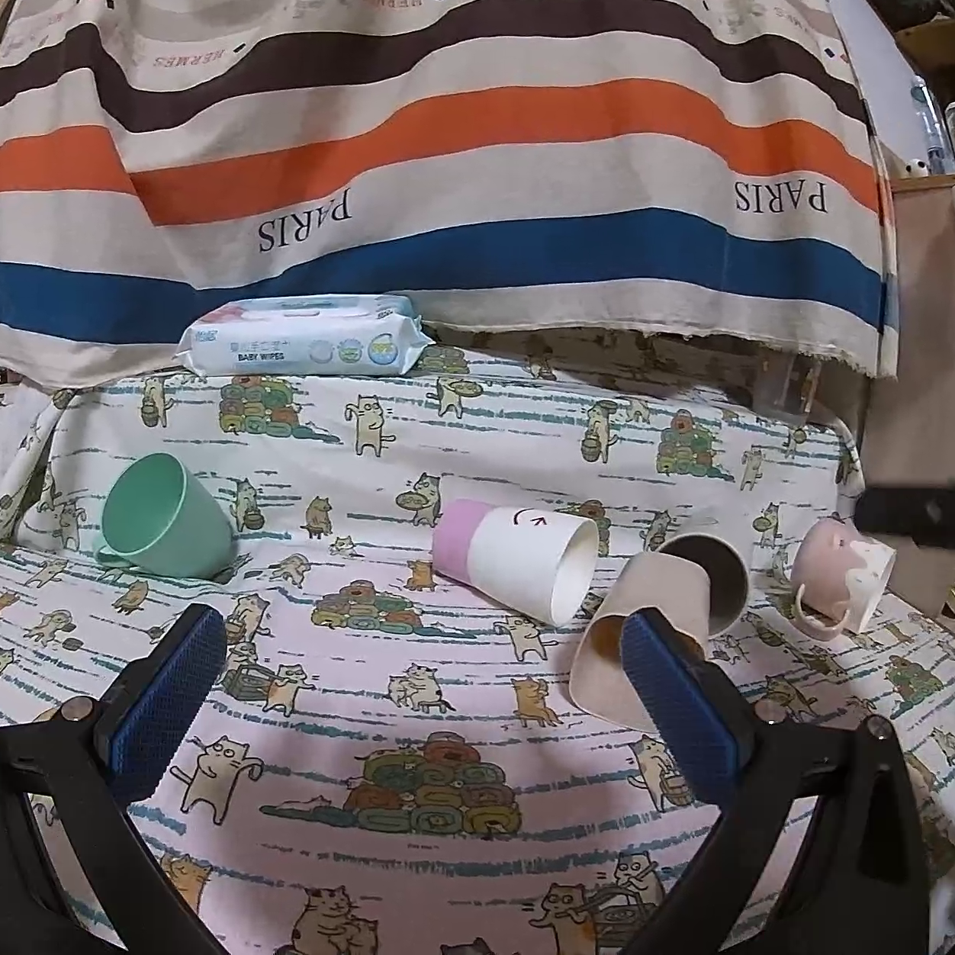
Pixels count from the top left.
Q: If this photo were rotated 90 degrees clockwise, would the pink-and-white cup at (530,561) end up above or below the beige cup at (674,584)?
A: above
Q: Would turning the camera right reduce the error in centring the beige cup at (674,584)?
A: yes
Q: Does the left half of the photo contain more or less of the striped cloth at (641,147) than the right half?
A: less
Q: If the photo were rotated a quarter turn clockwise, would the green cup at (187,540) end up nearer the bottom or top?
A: top
